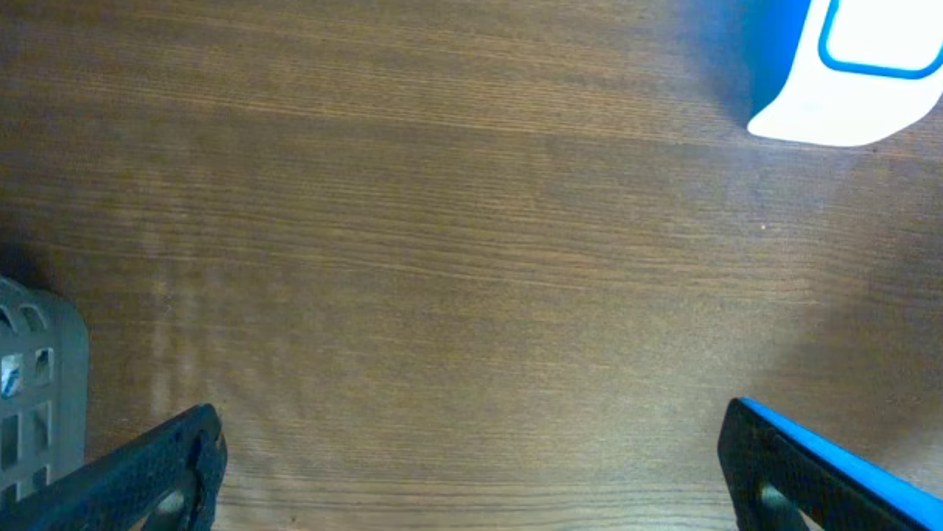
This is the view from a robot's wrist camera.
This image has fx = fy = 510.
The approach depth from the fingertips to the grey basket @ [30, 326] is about 6.7 inches.
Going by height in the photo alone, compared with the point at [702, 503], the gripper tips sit higher.
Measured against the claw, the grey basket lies left.
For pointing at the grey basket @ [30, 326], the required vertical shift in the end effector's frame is down.
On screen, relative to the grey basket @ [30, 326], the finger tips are lower.
